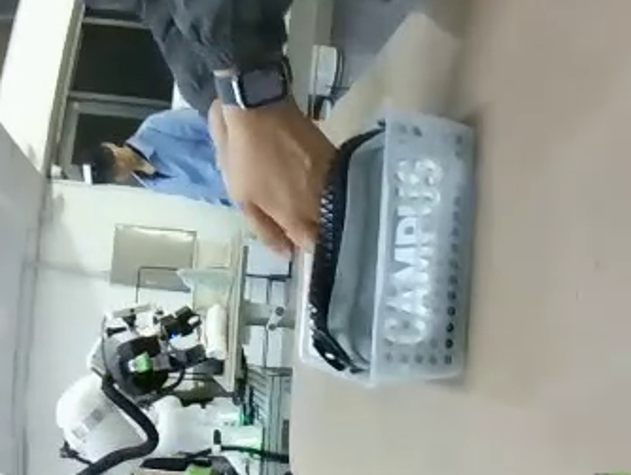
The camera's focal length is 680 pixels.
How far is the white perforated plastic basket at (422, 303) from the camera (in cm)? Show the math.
Physical size: about 19.4 cm
Edge pixels: (403, 380), (443, 120)
Size in the image = sqrt((443 - 403)^2 + (380 - 120)^2) = 263 px
Depth = focal length * physical size / size in the image = 680 * 19.4 / 263 = 50.2 cm
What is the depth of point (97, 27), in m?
5.222
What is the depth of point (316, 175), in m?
0.584
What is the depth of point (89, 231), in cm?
545.4
